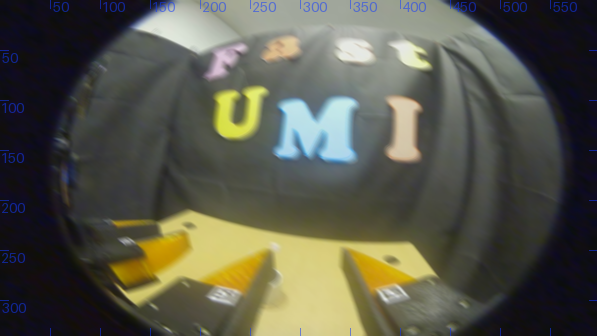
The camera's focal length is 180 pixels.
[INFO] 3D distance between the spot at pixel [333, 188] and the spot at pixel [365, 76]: 59.8 cm
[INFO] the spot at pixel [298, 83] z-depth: 73.7 cm
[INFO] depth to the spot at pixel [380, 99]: 61.7 cm
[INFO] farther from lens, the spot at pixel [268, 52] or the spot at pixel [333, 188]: the spot at pixel [268, 52]
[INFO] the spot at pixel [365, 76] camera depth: 64.0 cm
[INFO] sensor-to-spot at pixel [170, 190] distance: 89.7 cm
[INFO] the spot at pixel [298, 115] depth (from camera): 72.5 cm
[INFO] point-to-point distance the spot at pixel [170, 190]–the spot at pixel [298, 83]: 106.2 cm
